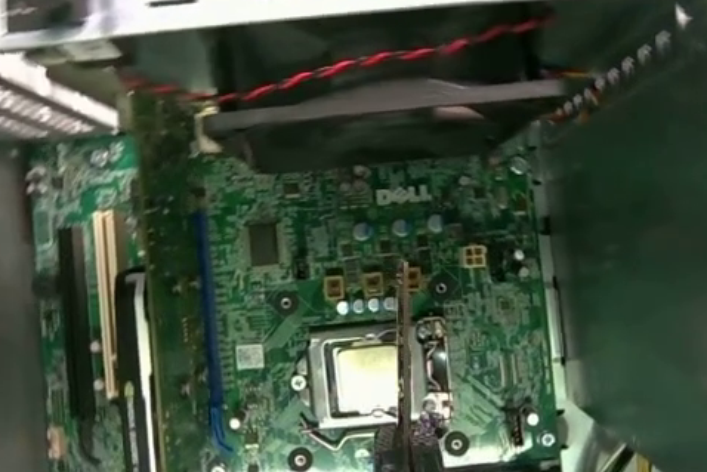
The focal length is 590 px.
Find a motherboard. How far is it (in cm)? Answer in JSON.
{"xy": [218, 295], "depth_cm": 28.3}
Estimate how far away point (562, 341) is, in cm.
28.8
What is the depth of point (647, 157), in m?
0.187
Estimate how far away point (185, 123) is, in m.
0.266
